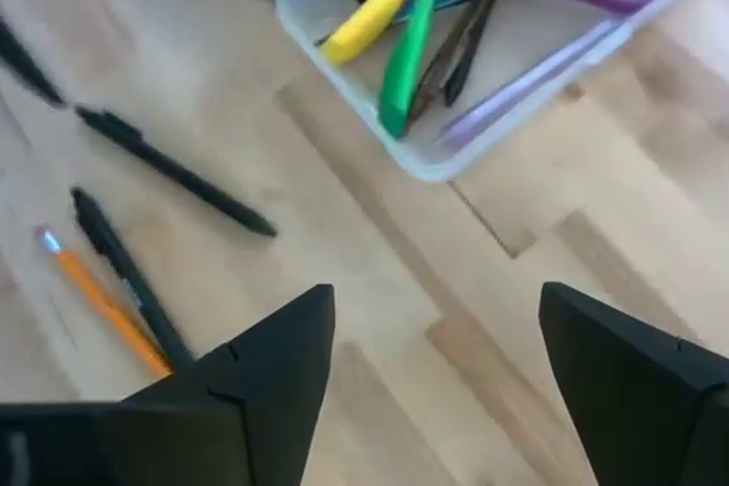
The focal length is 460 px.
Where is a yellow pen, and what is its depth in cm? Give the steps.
Pixel: (366, 17)
Edge pixels: (360, 5), (384, 29)
Size in the image = √((384 - 360)² + (29 - 5)²) = 34 px
Physical size ≈ 1.7 cm
Depth = focal length × physical size / size in the image = 460 × 1.7 / 34 = 23.0 cm
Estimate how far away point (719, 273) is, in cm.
21.8
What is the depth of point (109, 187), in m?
0.255
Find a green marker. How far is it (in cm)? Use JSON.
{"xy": [407, 55], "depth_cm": 21.8}
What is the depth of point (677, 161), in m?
0.229
